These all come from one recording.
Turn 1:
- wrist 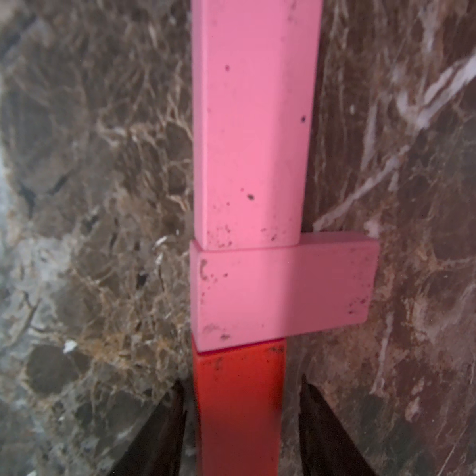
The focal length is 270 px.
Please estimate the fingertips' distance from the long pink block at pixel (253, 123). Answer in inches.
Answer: 3.3 inches.
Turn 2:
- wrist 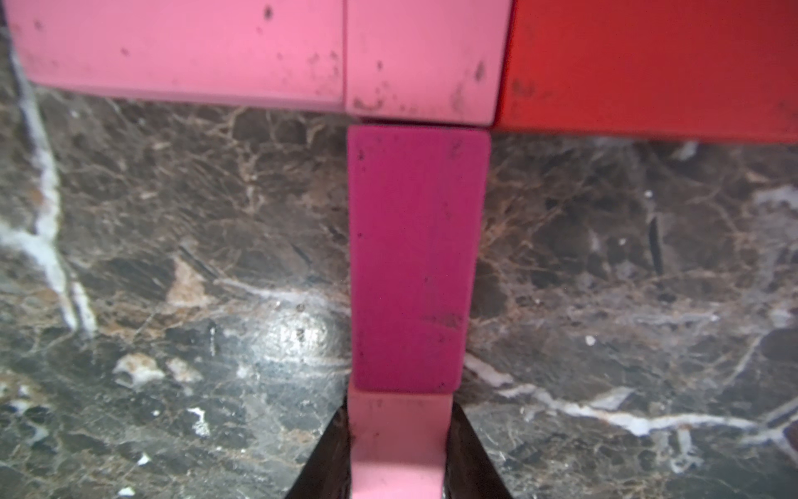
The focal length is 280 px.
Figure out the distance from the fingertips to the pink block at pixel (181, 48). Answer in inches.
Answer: 4.1 inches.
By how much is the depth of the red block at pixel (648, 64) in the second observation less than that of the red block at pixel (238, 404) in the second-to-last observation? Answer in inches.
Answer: 1.5 inches.
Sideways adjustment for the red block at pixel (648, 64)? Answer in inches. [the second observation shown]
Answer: Right 1.8 inches.
